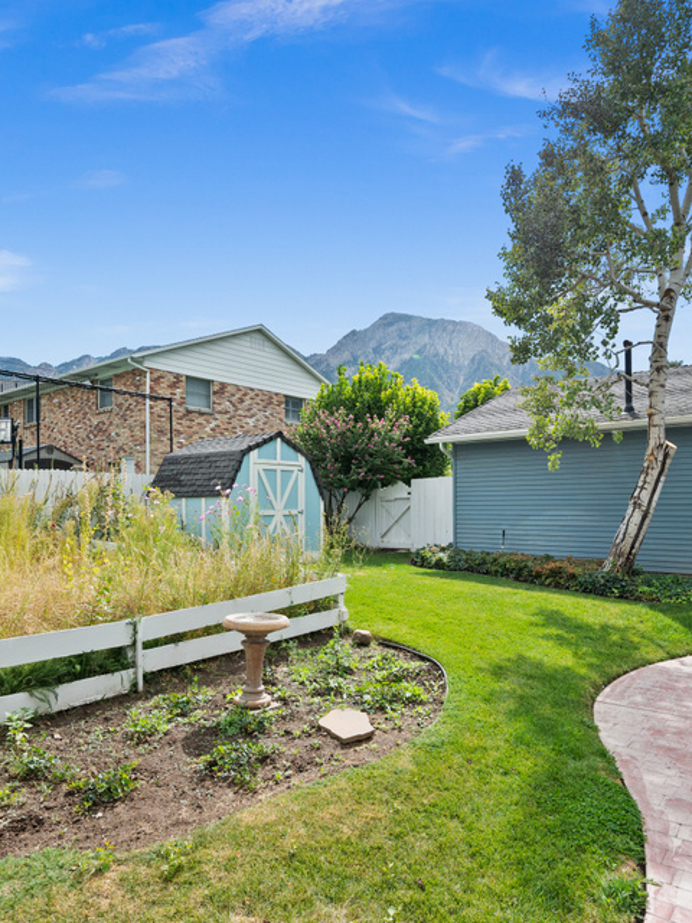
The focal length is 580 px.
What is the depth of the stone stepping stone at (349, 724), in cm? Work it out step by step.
Opposite edges: (318, 725), (373, 725)
Actual size ≈ 33.2 cm
Apparent size = 373 - 318 = 55 px
Distance from the camera = focal length × actual size / apparent size = 580 × 33.2 / 55 = 350.1 cm
